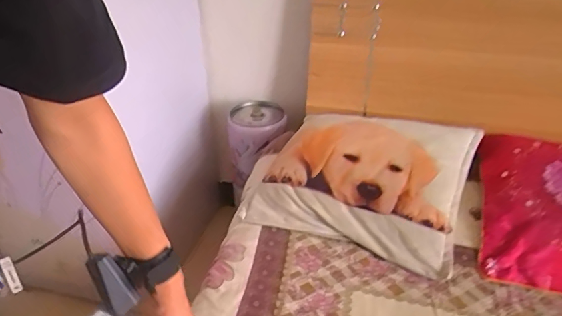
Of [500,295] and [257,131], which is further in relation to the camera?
[257,131]

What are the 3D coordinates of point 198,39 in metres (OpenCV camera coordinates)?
(-0.250, -0.359, 1.363)

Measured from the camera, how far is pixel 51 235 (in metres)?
1.096

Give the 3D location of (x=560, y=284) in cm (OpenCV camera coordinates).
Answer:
(49.0, 22.1, 78.7)

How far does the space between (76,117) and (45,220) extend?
796 millimetres

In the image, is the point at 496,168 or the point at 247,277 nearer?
the point at 247,277

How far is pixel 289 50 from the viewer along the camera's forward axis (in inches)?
48.26

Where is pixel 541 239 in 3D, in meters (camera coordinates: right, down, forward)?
(0.464, 0.144, 0.800)

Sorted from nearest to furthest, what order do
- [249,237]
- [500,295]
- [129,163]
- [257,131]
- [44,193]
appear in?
[129,163], [500,295], [249,237], [44,193], [257,131]

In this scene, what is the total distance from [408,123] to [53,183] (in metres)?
0.802

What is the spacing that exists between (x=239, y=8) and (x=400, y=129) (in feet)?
1.965

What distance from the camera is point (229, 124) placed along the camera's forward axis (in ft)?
4.060

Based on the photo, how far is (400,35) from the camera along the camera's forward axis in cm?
101.0

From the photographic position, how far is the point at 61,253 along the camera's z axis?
1.136 m

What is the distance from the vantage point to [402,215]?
0.846 meters

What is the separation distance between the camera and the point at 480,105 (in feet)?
3.396

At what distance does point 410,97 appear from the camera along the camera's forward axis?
1.103m

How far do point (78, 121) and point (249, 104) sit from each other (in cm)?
91.5

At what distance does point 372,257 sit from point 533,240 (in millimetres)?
288

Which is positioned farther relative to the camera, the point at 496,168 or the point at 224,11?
the point at 224,11

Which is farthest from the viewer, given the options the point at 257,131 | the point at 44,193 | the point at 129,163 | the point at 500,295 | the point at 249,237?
the point at 257,131

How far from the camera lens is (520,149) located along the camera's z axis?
3.045ft

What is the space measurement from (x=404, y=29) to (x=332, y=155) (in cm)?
32.3
